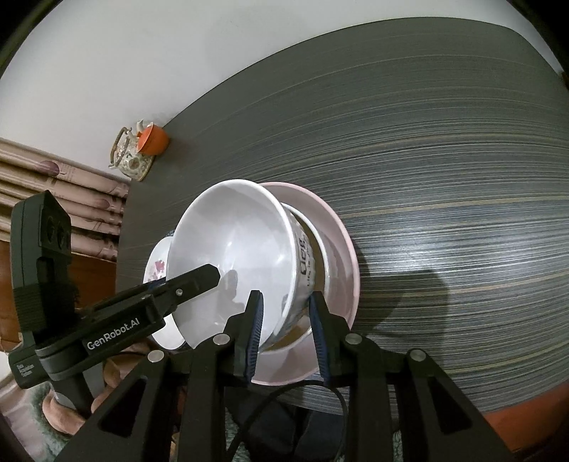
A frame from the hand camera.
**please estimate depth for the spot at (177, 167)
I need it in meters. A rough figure will do. Return JSON.**
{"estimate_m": 0.41}

**the camera and the spot at (256, 245) more than 0.4 m apart? Return JSON.**
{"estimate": false}

**The spot at (324, 107) — depth, in meters? A rough figure will do. Return JSON.**
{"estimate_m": 0.25}

**Is the gap between the camera and the spot at (226, 313) smaller than 0.4 m? Return JSON.**
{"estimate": true}

**Which is closer to the camera if you compare the spot at (354, 238) and the spot at (200, 277)? Return JSON.**
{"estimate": "spot at (200, 277)"}

**Is the spot at (269, 415) at less than 0.4 m from the camera? Return JSON.**
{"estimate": true}

**Report the point-to-point distance between the spot at (177, 167) and the spot at (226, 313). I need it in meters. A rough figure will do. Return JSON.**
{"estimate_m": 0.37}

